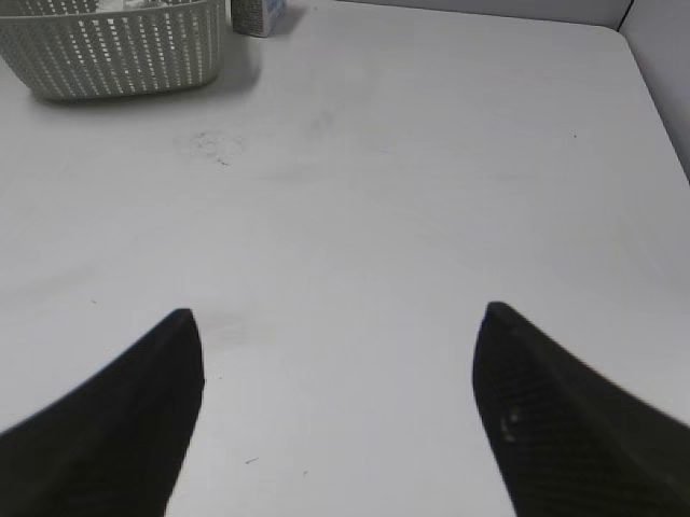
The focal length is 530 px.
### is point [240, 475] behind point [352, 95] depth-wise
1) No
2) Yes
1

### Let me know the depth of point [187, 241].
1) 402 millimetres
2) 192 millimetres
1

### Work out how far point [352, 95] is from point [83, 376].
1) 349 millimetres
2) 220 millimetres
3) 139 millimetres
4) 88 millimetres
1

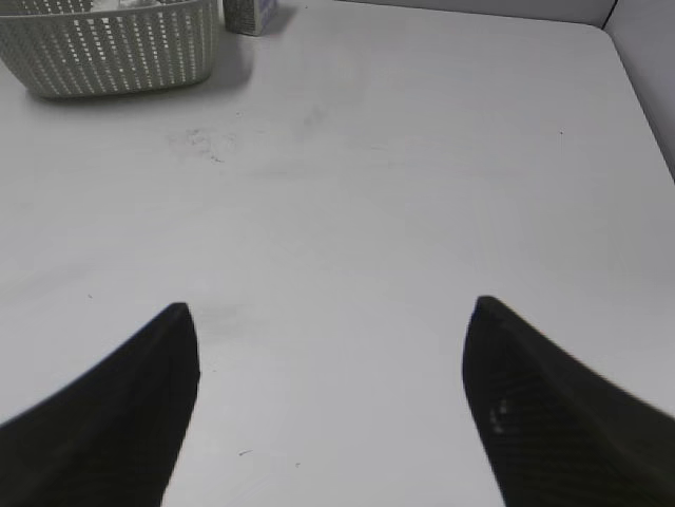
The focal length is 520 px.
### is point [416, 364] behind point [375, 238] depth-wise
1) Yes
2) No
2

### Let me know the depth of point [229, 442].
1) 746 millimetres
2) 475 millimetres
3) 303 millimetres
3

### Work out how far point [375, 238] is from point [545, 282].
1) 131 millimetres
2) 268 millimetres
1

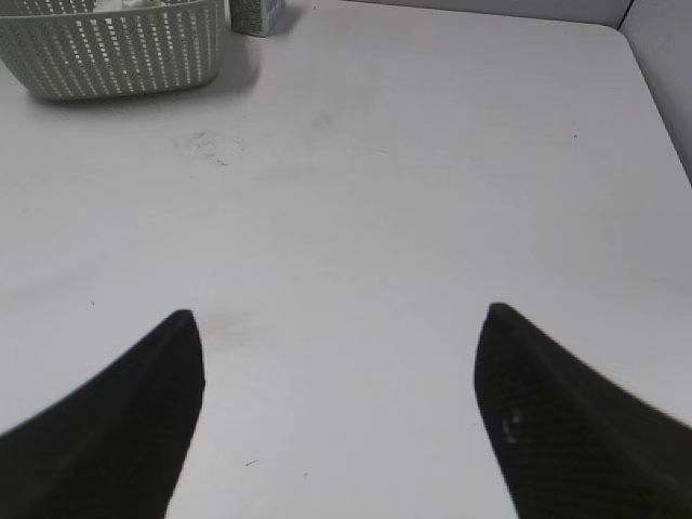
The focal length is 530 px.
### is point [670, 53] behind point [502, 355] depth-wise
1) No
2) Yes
2

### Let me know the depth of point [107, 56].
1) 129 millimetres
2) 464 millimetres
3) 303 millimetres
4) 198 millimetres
2

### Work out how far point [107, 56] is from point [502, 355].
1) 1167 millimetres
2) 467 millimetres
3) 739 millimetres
2

